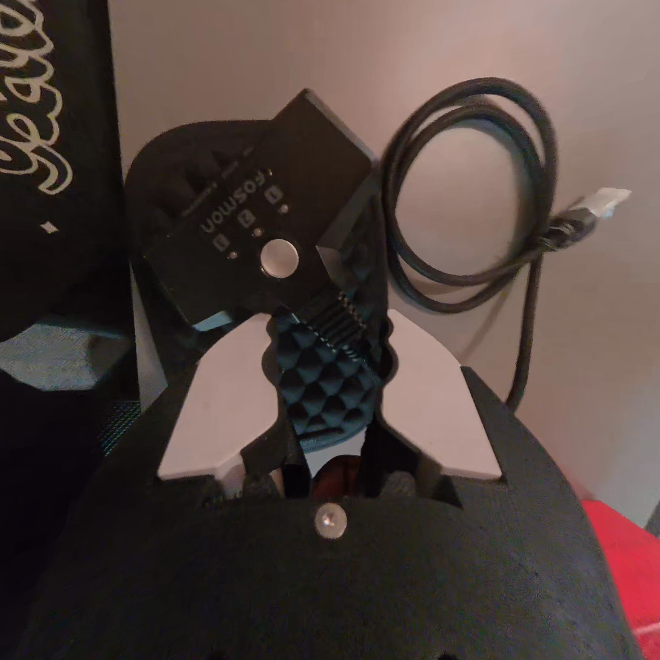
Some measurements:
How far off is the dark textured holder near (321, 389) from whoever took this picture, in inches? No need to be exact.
6 inches
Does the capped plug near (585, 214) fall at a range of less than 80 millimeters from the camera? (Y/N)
N
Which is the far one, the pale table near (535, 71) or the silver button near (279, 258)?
The pale table
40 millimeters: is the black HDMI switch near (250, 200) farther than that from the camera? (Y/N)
Y
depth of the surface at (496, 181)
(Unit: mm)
172 millimeters
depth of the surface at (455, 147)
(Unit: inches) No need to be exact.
6 inches
